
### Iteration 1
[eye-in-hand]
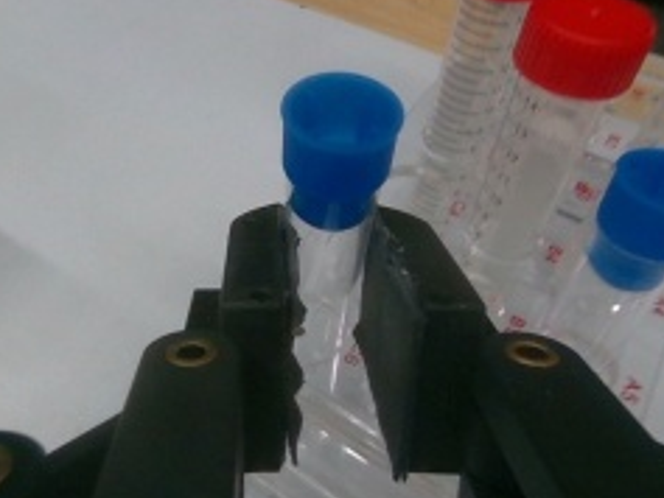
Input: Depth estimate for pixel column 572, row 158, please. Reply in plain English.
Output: Its depth is about 0.123 m.

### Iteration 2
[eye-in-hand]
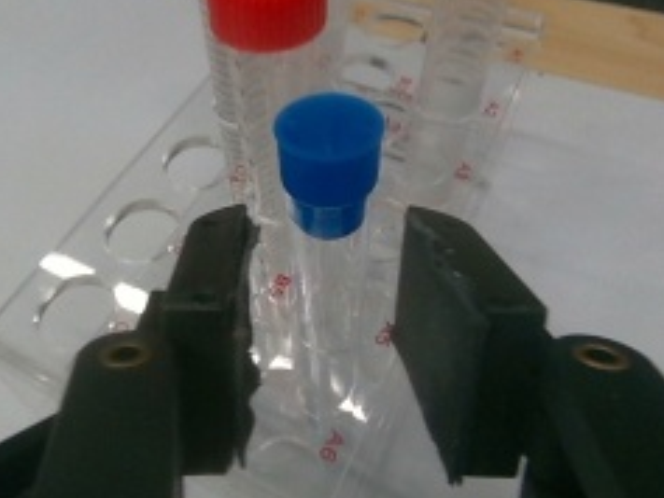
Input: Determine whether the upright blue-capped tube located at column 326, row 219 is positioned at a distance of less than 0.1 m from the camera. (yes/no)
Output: yes

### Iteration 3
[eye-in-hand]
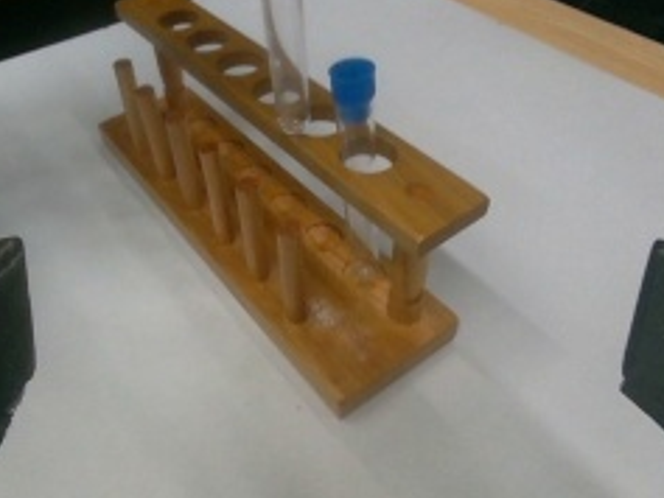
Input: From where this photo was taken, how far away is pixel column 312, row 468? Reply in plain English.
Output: It's 0.241 m away.
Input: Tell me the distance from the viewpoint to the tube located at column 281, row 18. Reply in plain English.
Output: Somewhere near 0.213 m.

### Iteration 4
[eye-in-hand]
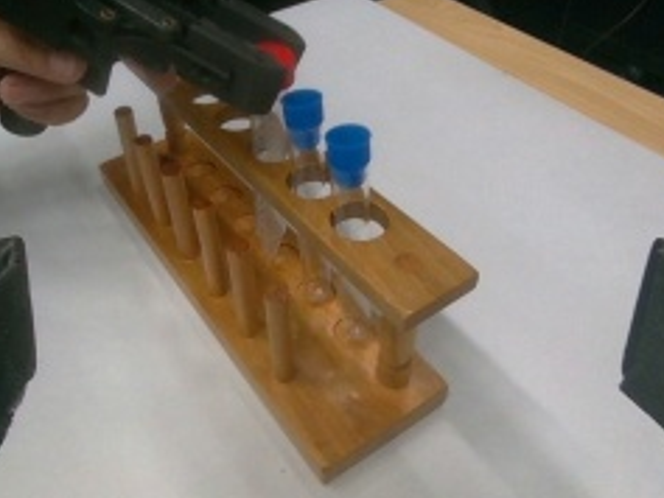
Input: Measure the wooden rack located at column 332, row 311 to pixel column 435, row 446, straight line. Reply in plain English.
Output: Roughly 0.075 m.
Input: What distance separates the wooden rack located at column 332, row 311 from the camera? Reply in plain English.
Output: Roughly 0.296 m.
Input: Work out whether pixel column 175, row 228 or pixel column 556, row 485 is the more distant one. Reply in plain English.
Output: It's pixel column 175, row 228.

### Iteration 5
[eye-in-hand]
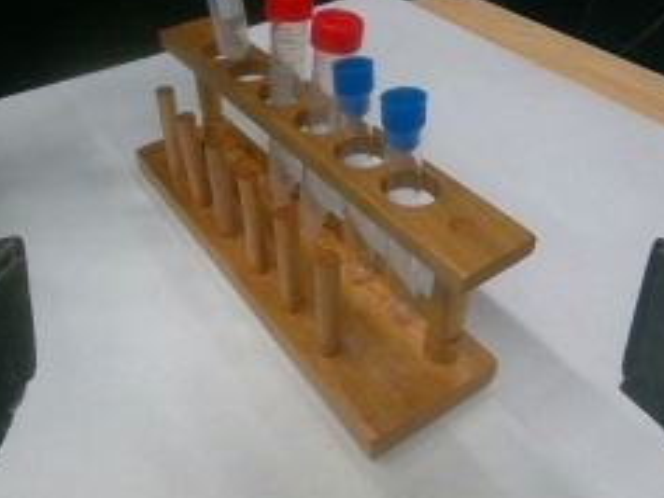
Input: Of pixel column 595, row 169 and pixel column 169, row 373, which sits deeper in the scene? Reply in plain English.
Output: My answer is pixel column 595, row 169.
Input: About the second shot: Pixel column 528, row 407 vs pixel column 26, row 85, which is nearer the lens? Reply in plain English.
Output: I'd say pixel column 528, row 407.
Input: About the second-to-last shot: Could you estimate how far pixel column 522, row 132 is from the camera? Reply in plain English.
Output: The depth is 0.430 m.
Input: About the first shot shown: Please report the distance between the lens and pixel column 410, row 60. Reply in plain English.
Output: I'd say 0.311 m.
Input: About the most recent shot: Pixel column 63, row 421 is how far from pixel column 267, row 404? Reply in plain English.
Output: Best guess: 0.089 m.
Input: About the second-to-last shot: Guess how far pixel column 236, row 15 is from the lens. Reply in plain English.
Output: Maybe 0.248 m.
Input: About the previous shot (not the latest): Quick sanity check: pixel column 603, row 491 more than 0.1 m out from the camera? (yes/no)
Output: yes
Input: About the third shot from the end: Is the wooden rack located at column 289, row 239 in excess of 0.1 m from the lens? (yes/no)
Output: yes
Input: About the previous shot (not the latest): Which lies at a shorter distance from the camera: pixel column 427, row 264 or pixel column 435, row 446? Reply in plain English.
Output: Pixel column 427, row 264 is in front.
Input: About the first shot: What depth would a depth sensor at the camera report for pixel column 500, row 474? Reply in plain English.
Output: It's 0.073 m away.
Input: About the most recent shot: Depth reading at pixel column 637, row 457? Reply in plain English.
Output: Depth: 0.253 m.
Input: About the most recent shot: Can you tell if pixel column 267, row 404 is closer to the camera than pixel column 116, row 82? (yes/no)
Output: yes
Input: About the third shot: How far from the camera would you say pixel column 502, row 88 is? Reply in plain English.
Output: Its depth is about 0.421 m.
